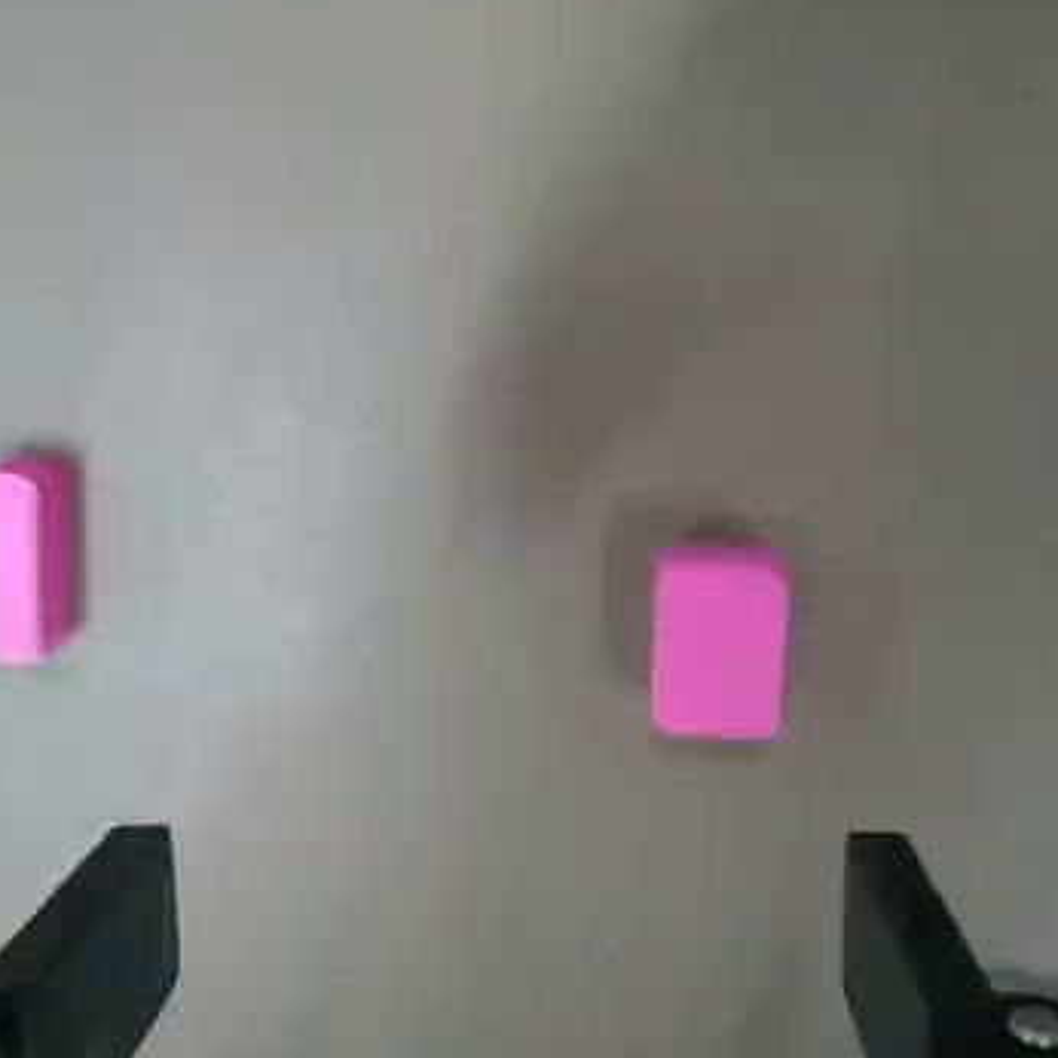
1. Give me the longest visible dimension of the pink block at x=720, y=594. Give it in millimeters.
My estimate is 34 millimeters.
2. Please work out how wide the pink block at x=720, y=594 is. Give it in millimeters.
22 millimeters wide.
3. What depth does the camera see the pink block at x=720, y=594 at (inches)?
The camera is 8.1 inches from the pink block at x=720, y=594.
